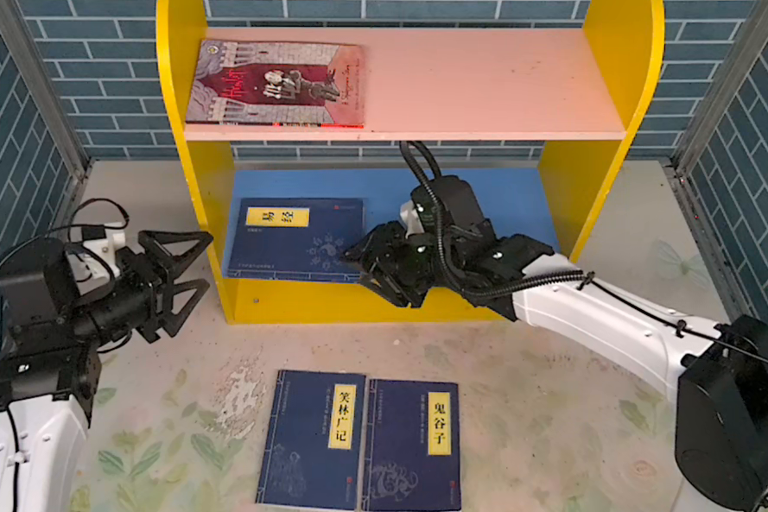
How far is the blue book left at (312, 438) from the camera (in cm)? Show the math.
True span ≈ 14.3 cm
Endpoints: (261, 434), (364, 443)
Span in pixels = √((364 - 261)² + (443 - 434)²) = 103 px
Focal length ≈ 640 px
Distance from the camera = focal length × true span / span in pixels = 640 × 14.3 / 103 = 88.9 cm
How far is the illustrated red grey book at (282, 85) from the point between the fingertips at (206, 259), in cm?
22.5
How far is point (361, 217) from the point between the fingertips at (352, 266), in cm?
10.6
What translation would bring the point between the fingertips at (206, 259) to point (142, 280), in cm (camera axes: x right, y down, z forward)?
-4.0, 1.5, -10.4
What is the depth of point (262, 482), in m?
0.840
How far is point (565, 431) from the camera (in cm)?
90.3
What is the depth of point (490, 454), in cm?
88.1
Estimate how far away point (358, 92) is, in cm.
73.3
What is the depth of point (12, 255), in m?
0.599
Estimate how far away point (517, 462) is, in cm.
87.5
